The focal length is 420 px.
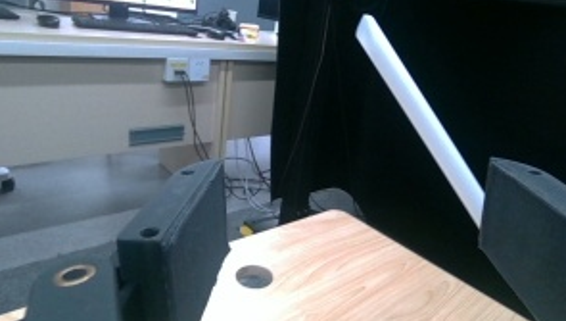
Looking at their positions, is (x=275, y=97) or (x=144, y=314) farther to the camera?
(x=275, y=97)

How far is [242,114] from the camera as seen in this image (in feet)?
5.96

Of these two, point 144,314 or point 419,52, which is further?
point 419,52

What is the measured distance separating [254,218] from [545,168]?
3.978ft

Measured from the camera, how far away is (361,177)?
162.9 cm

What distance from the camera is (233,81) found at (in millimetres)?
1724

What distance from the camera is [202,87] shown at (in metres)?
1.66

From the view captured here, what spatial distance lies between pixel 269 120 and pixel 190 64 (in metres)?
0.47

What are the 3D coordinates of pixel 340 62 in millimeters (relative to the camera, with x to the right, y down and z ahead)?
(217, -366, 1551)

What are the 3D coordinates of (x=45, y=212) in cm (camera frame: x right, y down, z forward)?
(-94.7, 20.8, 172.1)

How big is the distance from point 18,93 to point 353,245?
1.18 meters

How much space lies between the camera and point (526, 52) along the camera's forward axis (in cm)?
105.5

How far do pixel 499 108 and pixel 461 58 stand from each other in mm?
190

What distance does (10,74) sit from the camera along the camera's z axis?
50.51 inches

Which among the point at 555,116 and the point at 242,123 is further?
the point at 242,123

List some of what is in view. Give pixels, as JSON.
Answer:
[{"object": "stick", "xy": [417, 110]}]

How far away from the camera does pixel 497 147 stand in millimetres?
1159

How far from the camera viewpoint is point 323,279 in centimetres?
56.1
